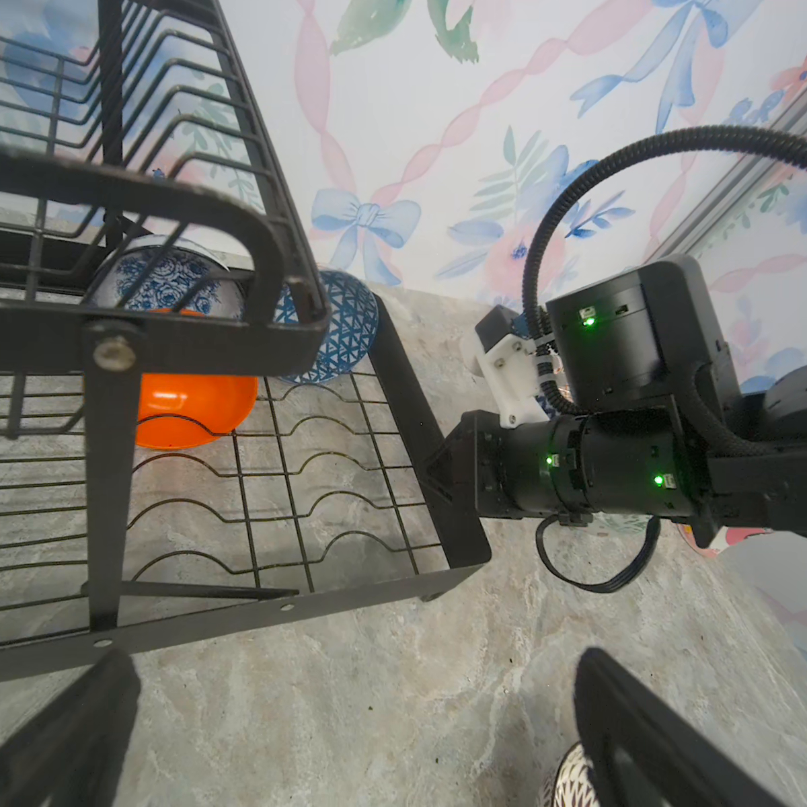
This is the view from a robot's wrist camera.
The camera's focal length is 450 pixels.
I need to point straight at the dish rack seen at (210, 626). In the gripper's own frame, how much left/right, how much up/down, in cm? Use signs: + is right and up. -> [-8.6, -14.2]
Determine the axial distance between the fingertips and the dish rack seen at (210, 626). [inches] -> 5.2
